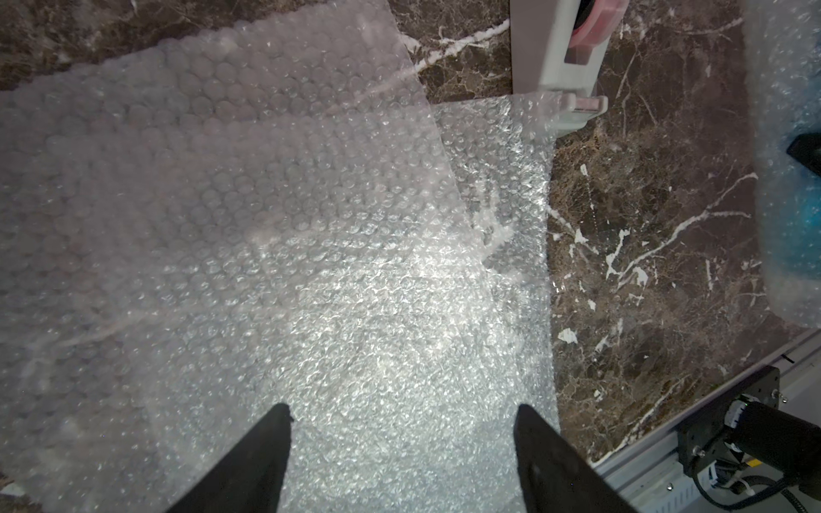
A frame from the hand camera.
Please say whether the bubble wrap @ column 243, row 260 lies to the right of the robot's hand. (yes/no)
No
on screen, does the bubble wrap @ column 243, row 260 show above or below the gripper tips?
Above
